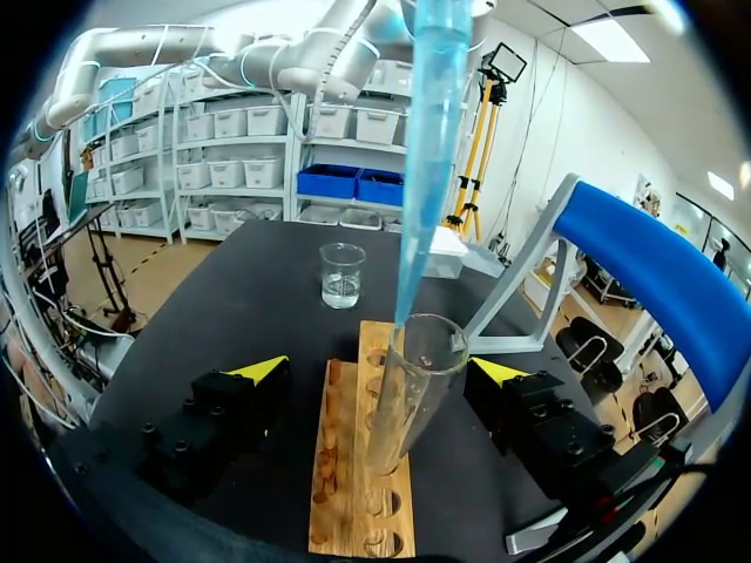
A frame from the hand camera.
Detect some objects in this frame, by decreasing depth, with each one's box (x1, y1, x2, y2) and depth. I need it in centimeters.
white storage bin: [339, 208, 383, 231]; 204.2 cm
white storage bin: [299, 205, 343, 226]; 201.2 cm
yellow tripod: [444, 80, 506, 240]; 193.1 cm
white storage bin: [187, 203, 215, 231]; 175.5 cm
white storage bin: [242, 157, 284, 189]; 160.9 cm
blue storage bin: [356, 169, 404, 206]; 159.4 cm
blue storage bin: [298, 164, 359, 199]; 157.1 cm
white storage bin: [209, 161, 243, 189]; 155.5 cm
white storage bin: [248, 106, 286, 136]; 139.5 cm
white storage bin: [214, 109, 248, 138]; 138.2 cm
white storage bin: [356, 108, 400, 145]; 137.8 cm
white storage bin: [316, 104, 352, 138]; 135.8 cm
white storage bin: [187, 114, 215, 141]; 133.7 cm
glass beaker: [320, 243, 366, 310]; 37.3 cm

